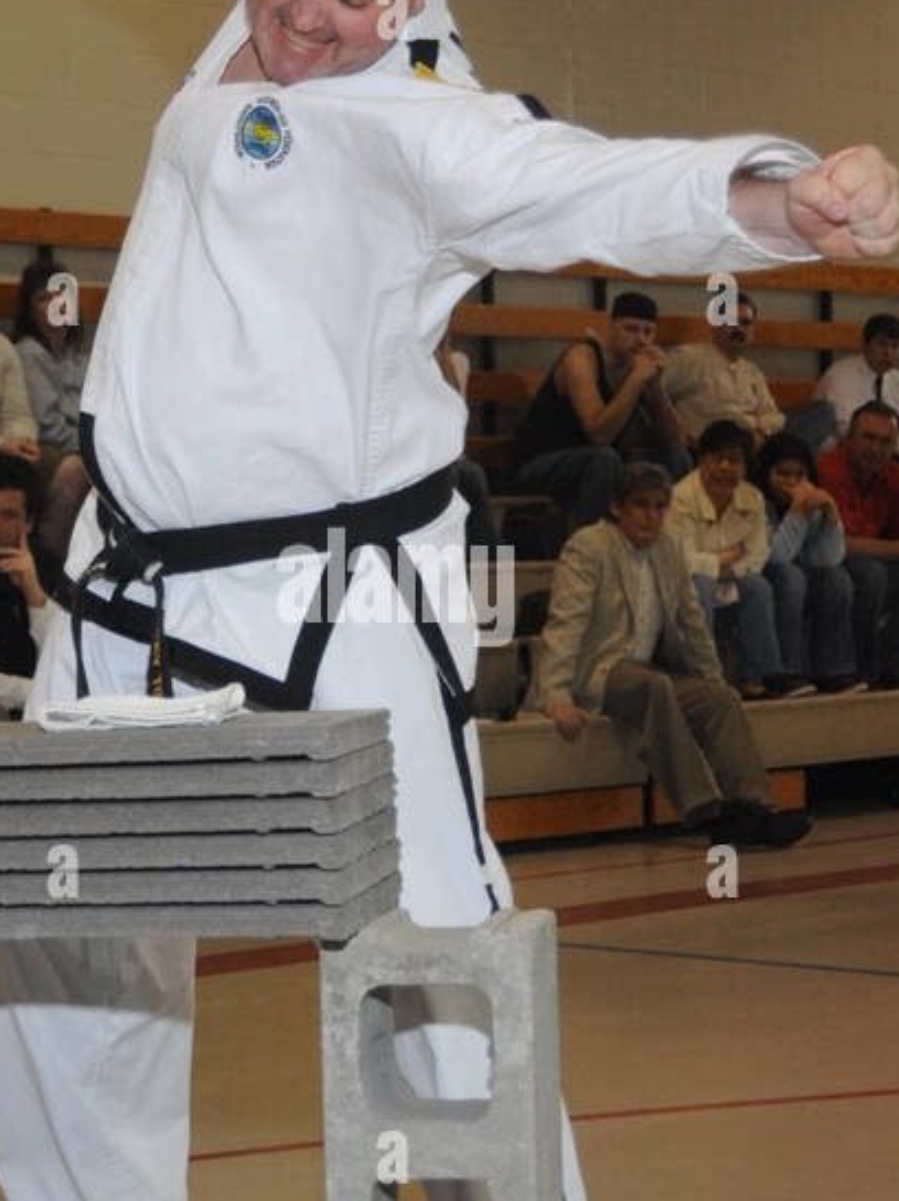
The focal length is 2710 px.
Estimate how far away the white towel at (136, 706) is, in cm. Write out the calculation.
Opposite edges: (27, 717), (246, 703)
Actual size: about 20.2 cm
Apparent size = sqrt((246 - 27)^2 + (717 - 703)^2) = 219 px
Depth = focal length * actual size / apparent size = 2710 * 20.2 / 219 = 250.0 cm
